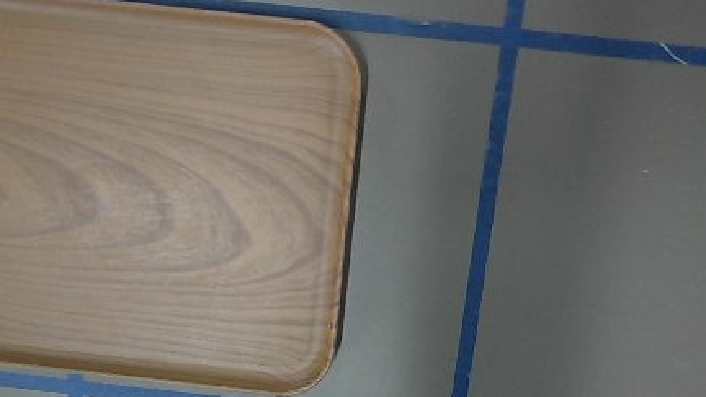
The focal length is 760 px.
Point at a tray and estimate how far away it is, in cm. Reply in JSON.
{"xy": [93, 185], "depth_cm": 45.3}
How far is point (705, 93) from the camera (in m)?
0.430
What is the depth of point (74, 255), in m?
0.464
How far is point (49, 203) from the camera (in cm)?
45.6
